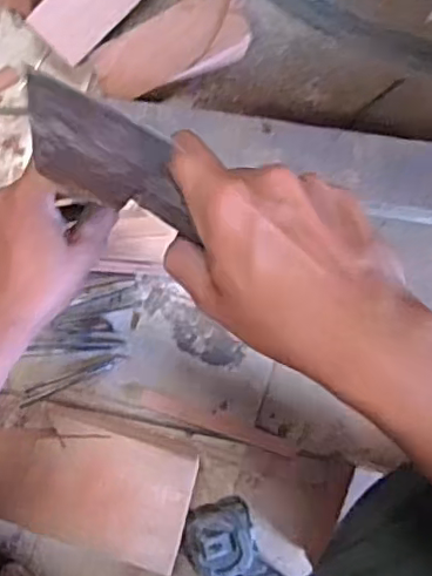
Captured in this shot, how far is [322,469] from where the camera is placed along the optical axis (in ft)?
2.237

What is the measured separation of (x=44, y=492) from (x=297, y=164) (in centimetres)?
39.6

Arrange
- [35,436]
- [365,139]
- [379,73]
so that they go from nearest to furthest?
1. [35,436]
2. [365,139]
3. [379,73]

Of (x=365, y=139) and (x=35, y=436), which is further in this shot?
(x=365, y=139)

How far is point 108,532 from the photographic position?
0.614 metres

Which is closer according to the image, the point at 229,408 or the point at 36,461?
the point at 36,461

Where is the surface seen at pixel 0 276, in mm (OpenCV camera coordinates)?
(-133, -7, 394)

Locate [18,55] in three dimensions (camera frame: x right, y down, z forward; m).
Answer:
(-0.214, -0.252, 0.679)

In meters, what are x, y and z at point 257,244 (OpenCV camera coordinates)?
(0.016, -0.019, 0.286)

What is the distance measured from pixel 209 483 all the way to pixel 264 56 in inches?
17.74

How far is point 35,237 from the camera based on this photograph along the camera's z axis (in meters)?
0.393

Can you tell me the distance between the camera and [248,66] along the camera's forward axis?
2.353ft

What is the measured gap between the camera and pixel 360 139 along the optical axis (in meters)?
0.661

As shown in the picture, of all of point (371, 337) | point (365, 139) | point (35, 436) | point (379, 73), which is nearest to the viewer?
point (371, 337)

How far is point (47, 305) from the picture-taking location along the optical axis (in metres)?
0.407

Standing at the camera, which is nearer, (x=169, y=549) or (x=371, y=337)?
(x=371, y=337)

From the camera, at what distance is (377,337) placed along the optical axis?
0.908ft

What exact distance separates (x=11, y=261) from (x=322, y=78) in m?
0.464

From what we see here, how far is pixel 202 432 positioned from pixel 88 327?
0.156 metres

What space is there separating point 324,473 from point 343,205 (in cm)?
43.0

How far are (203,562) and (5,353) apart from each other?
346 millimetres

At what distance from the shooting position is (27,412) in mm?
661

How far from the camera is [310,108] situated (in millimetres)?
741
